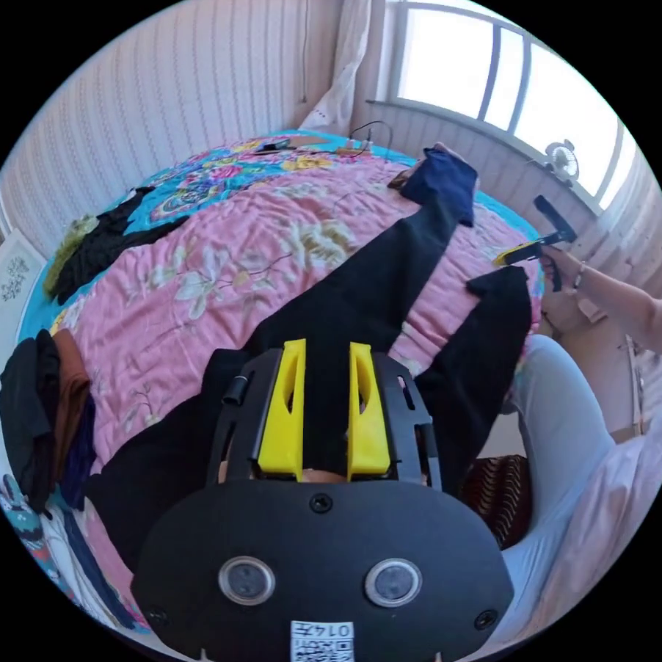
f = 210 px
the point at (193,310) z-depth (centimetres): 30.8
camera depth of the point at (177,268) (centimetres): 35.1
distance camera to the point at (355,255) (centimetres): 36.6
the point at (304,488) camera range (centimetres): 4.7
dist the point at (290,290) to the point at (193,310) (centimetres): 17.3
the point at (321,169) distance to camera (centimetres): 66.5
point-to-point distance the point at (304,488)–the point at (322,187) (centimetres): 68.1
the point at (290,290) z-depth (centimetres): 34.8
